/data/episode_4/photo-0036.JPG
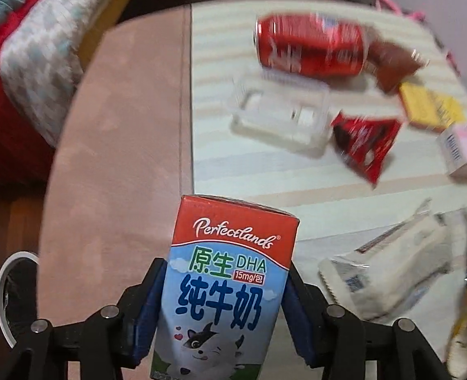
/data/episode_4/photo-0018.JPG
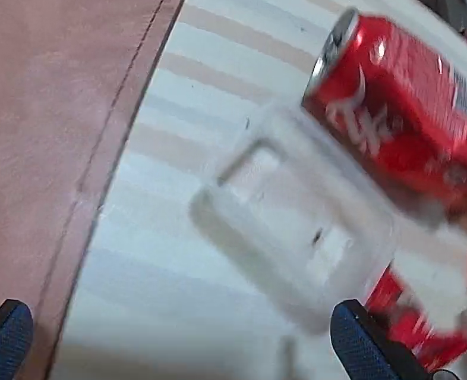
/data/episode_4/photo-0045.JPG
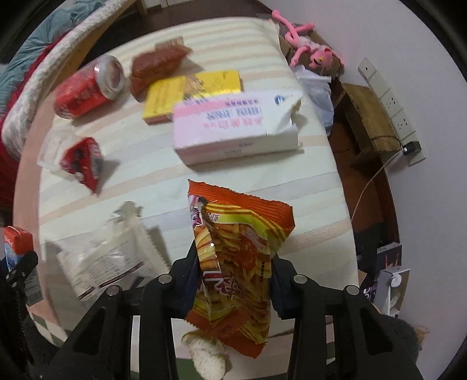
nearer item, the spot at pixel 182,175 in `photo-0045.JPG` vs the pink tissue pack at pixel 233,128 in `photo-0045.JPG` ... pink tissue pack at pixel 233,128 in `photo-0045.JPG`
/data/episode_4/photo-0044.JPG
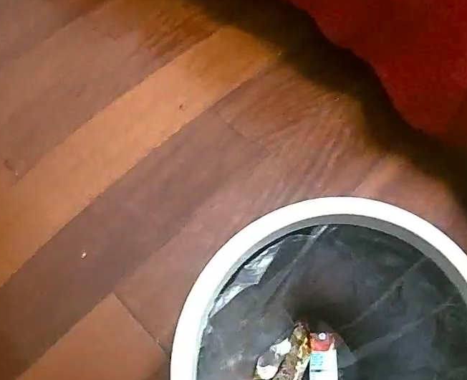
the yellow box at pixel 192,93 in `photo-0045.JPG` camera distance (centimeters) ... 15.3
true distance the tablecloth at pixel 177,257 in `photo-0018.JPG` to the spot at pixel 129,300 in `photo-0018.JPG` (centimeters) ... 2.7
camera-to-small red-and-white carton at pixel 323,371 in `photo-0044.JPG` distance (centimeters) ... 45.5
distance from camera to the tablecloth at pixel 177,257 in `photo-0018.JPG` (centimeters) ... 14.8
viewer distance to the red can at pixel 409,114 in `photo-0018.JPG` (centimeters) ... 15.3
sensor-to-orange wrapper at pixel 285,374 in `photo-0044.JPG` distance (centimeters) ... 46.1
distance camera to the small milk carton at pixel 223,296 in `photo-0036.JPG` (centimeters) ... 8.7
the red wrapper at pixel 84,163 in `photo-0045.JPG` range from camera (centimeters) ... 12.5
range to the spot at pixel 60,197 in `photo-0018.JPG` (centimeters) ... 13.8
